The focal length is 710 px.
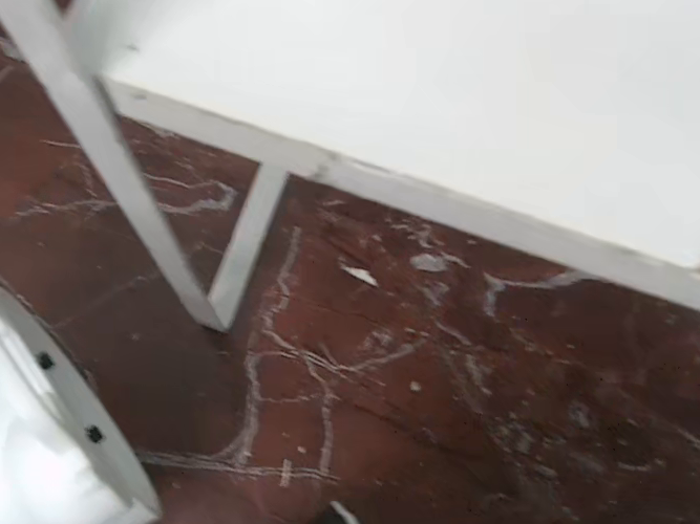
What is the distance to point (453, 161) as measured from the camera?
123mm

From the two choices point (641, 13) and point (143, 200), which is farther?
point (143, 200)

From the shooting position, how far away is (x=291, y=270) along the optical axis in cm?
28.9

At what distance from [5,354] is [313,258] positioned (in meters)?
0.14

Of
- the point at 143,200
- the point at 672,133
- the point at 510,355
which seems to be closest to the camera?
the point at 672,133

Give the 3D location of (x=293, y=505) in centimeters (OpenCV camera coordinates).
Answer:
(-2.2, 8.6, 25.8)

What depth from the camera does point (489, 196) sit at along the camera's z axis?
12.1 centimetres

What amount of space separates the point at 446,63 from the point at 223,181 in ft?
0.61

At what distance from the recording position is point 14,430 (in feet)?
0.56

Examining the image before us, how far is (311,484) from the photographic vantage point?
261 mm

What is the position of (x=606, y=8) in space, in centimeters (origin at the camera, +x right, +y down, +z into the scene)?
(4.4, -4.1, 13.3)

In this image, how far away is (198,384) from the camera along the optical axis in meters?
0.27

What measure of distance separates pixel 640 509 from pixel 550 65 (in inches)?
7.46

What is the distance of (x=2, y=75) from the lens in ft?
1.04

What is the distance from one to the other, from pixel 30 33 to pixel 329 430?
0.18 meters

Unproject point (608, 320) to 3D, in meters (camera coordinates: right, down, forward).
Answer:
(0.099, 0.022, 0.284)

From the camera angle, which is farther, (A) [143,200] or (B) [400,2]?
(A) [143,200]

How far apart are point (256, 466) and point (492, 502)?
0.292ft

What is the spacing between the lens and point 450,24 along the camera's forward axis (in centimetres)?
13.1

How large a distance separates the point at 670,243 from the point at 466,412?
163 mm

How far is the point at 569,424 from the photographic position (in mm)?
270

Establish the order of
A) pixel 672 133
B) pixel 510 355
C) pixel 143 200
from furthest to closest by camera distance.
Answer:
pixel 510 355, pixel 143 200, pixel 672 133
